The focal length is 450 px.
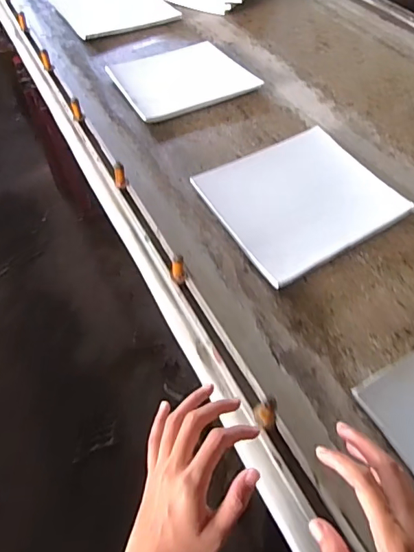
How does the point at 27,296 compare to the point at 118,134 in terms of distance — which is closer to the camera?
the point at 118,134

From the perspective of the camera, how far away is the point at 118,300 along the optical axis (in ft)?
5.139

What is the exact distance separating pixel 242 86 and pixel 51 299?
96.6cm

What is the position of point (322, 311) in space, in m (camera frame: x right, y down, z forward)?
(0.150, 0.040, 0.616)

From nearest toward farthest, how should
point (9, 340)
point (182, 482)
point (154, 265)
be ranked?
1. point (182, 482)
2. point (154, 265)
3. point (9, 340)

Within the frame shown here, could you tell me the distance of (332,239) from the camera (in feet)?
2.139

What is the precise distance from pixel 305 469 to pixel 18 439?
1037mm

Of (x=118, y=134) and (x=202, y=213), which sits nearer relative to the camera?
(x=202, y=213)

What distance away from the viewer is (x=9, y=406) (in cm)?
131.1

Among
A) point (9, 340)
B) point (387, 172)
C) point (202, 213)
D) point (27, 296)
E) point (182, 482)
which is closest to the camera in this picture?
point (182, 482)

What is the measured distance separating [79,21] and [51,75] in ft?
0.947

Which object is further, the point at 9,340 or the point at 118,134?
the point at 9,340

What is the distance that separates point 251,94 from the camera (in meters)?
0.865

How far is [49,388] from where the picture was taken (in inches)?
52.88

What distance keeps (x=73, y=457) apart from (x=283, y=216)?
0.990 m

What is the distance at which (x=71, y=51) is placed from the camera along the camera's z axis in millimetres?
950

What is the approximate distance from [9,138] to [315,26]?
5.223 feet

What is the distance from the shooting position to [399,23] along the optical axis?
1041 millimetres

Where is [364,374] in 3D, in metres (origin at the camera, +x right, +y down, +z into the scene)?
(0.187, 0.109, 0.576)

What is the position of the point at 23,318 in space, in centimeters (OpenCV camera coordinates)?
(-54.7, 11.5, 138.5)

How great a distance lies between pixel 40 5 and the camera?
3.492 feet

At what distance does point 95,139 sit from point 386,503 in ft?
2.043

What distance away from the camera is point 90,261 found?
5.382ft
